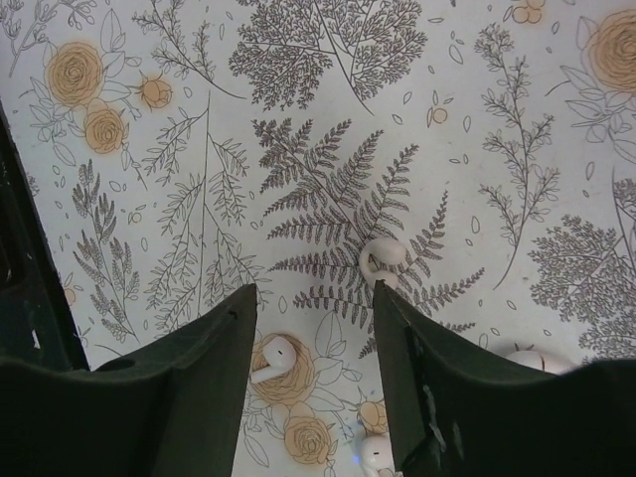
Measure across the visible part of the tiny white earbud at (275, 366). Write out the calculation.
True size ≈ 1.6 cm
Edge pixels: (263, 354), (283, 374)
Size in the image = √((283 − 263)² + (374 − 354)²) = 28 px
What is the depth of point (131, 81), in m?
0.229
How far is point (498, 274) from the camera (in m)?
0.195
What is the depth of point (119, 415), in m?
0.051
